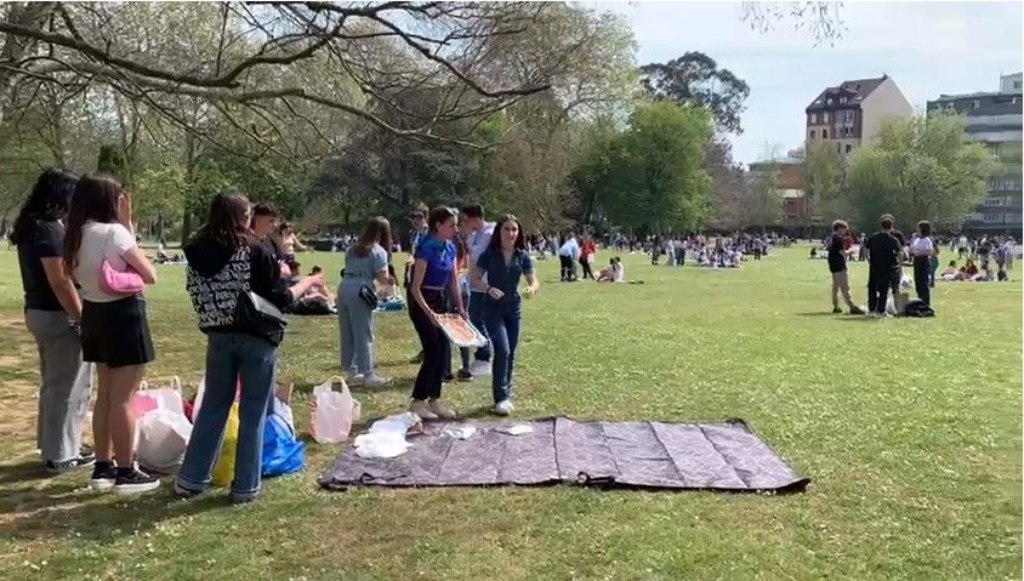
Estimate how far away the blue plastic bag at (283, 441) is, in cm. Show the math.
Opposite edges: (274, 412), (274, 477)
Real size ≈ 38.2 cm
Size in pixels = 477 − 412 = 65 px
Focal length ≈ 960 px
Distance = focal length × real size ÷ size in pixels = 960 × 38.2 ÷ 65 = 564.2 cm
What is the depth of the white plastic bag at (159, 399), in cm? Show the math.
Opposite edges: (133, 400), (184, 400)
Real size ≈ 31.5 cm
Size in pixels = 184 − 133 = 51 px
Distance = focal length × real size ÷ size in pixels = 960 × 31.5 ÷ 51 = 592.9 cm
